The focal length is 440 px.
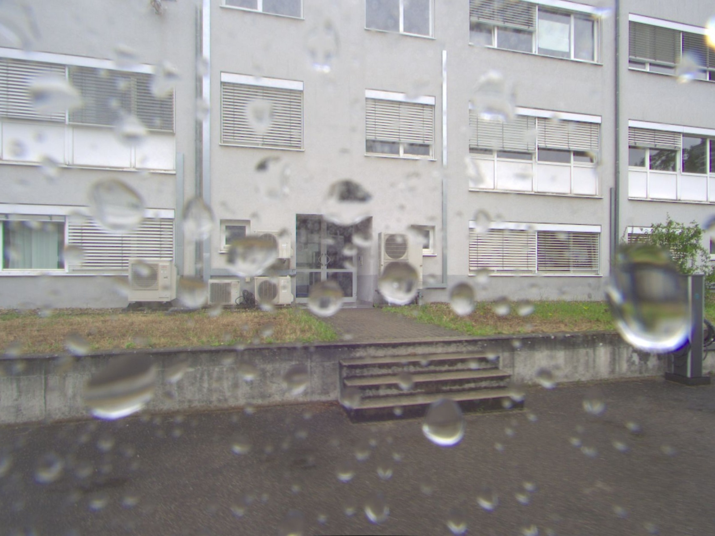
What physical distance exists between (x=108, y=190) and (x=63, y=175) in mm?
886

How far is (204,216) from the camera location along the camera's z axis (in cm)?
1003

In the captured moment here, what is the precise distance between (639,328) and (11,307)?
11.7m

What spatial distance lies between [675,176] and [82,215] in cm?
1641

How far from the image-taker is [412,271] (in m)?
10.7

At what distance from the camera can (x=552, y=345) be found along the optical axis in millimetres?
5901

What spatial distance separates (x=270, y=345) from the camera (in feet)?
17.3

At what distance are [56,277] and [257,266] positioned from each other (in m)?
4.11

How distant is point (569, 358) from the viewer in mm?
5959

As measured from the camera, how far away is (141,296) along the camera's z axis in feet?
30.5

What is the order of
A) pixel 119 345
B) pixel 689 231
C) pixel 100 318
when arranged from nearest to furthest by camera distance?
pixel 119 345, pixel 100 318, pixel 689 231

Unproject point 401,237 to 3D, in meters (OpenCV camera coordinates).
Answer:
(1.07, -0.70, 10.60)

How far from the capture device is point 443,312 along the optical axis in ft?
30.0

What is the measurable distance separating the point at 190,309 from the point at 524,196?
9007 millimetres

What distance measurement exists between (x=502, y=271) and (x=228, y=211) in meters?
7.37

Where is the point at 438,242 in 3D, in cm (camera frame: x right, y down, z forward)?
(212, -64, 1146)

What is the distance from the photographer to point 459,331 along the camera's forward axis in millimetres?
6514

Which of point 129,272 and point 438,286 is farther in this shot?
point 438,286

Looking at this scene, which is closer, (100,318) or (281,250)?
(100,318)

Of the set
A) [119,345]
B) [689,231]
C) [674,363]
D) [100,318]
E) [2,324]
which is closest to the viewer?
[119,345]

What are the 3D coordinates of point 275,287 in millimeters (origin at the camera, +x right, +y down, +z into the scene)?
(-1841, 428, 9954)

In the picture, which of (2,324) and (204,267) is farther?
(204,267)

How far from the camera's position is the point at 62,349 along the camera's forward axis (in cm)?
479
